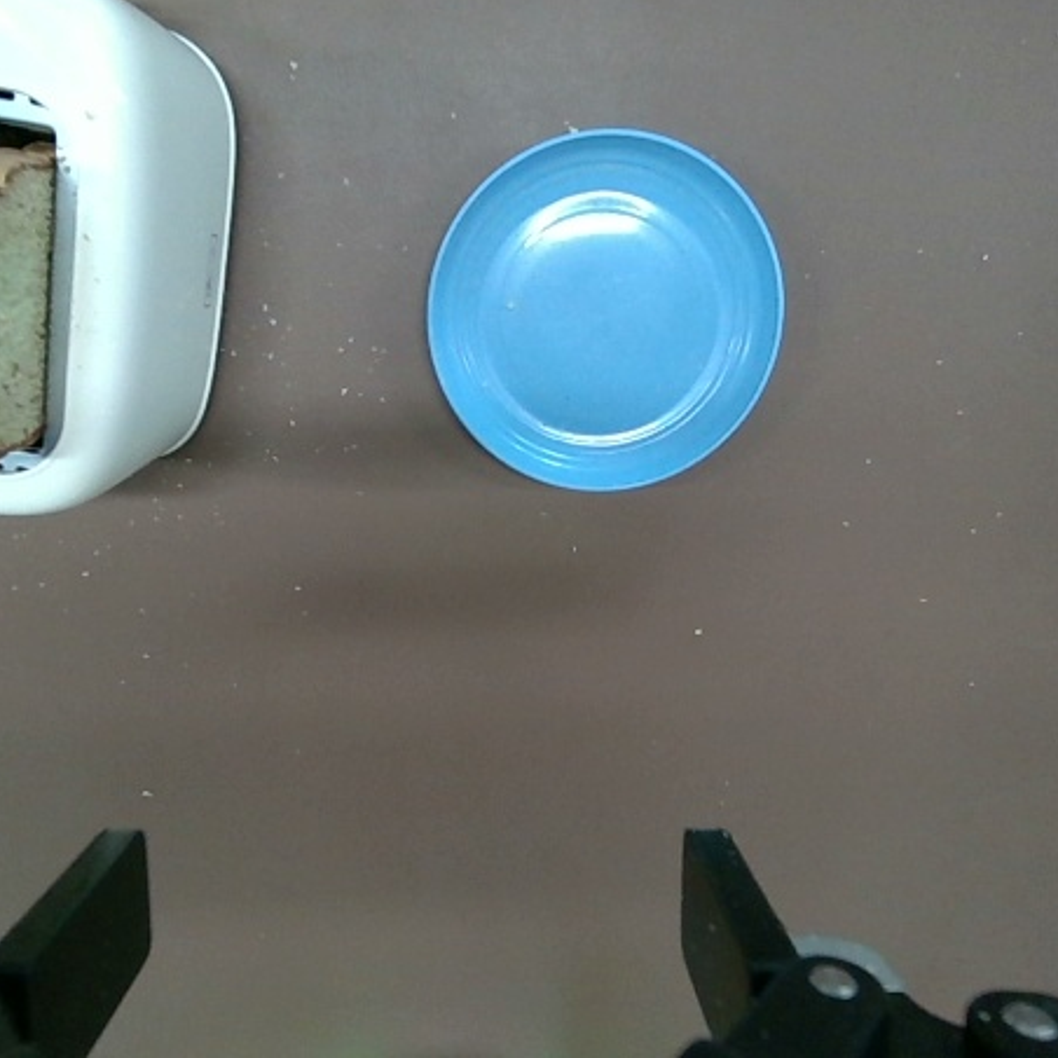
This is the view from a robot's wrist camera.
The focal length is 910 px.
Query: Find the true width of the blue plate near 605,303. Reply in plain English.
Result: Edge to edge, the blue plate near 605,303 spans 19.8 centimetres.
